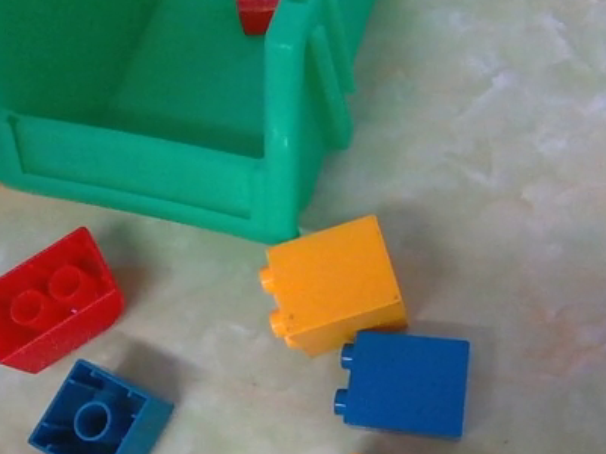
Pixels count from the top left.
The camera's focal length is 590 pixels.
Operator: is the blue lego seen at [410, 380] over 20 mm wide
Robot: Yes.
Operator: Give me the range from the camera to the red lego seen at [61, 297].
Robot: Approx. 211 mm.
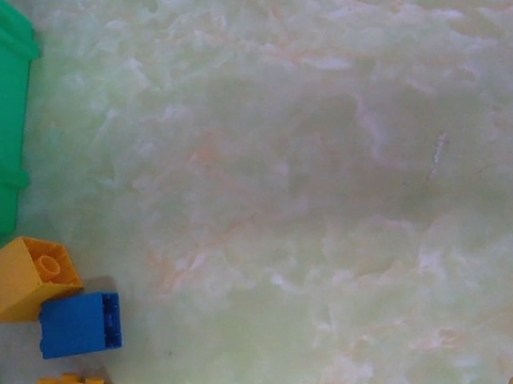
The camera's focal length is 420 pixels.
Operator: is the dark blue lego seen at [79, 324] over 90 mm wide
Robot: No.
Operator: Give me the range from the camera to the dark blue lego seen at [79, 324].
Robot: Approx. 226 mm.
